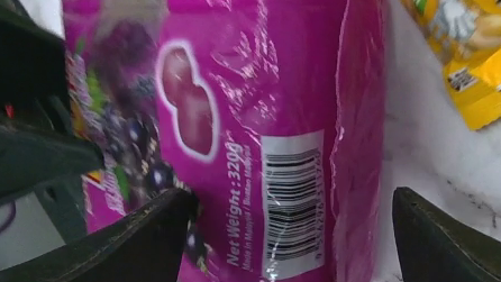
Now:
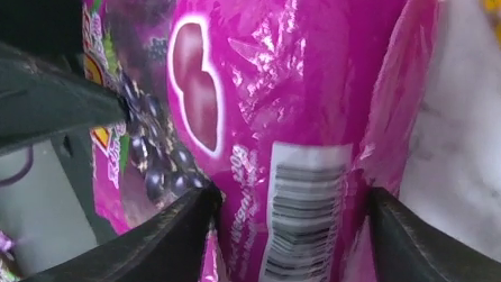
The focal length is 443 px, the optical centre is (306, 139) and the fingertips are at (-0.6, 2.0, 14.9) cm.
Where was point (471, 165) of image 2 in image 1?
[426, 159]
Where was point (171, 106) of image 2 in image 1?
[162, 124]
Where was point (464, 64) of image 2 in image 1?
[408, 72]
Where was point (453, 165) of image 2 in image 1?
[411, 161]
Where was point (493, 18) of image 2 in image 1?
[425, 31]
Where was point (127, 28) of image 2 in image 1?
[111, 65]
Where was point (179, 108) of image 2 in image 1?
[172, 124]
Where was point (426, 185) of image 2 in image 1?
[391, 181]
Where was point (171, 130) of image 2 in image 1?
[152, 151]
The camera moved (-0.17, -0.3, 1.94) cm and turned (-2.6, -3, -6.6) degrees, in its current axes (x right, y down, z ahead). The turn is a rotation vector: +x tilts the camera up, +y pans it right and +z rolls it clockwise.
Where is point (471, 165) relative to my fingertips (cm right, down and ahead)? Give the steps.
Match in image 1: (426, 159)
Lens distortion: small
Corrected for the turn = (426, 159) rotated by (2.6, 3, 6.6) degrees = (449, 154)
Parallax in x = 449 - 471 = -22 px
Pixels from centre = 449 - 306 = 143 px
Depth = (focal length · move right - pixels from centre · move ahead) / parallax = (443 · (-0.17) - 143 · 1.94) / (-22) = (-75.31 - 277.42) / (-22) = -352.73 / (-22) = 16.0 cm
Right of the camera = (x - centre x) · depth / focal length = (471 - 306) · 16.0 / 443 = 6.0 cm
Down from the camera = (y - centre y) · depth / focal length = (165 - 139) · 16.0 / 443 = 0.9 cm
Offset = (right, down, depth) - fingertips = (6.0, 0.9, 16.0) - (-0.6, 2.0, 14.9) = (6.6, -1.1, 1.1) cm
Between the fingers? no
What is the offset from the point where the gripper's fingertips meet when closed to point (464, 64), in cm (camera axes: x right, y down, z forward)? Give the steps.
Match in image 1: (408, 72)
Lens distortion: small
Corrected for the turn = (408, 72) rotated by (2.6, 3, 6.6) degrees = (442, 64)
Parallax in x = 442 - 464 = -22 px
Pixels from centre = 442 - 306 = 136 px
Depth = (focal length · move right - pixels from centre · move ahead) / parallax = (443 · (-0.17) - 136 · 1.94) / (-22) = (-75.31 - 263.84) / (-22) = -339.15 / (-22) = 15.4 cm
Right of the camera = (x - centre x) · depth / focal length = (464 - 306) · 15.4 / 443 = 5.5 cm
Down from the camera = (y - centre y) · depth / focal length = (64 - 139) · 15.4 / 443 = -2.6 cm
Offset = (right, down, depth) - fingertips = (5.5, -2.6, 15.4) - (-0.6, 2.0, 14.9) = (6.1, -4.6, 0.5) cm
Between the fingers? no
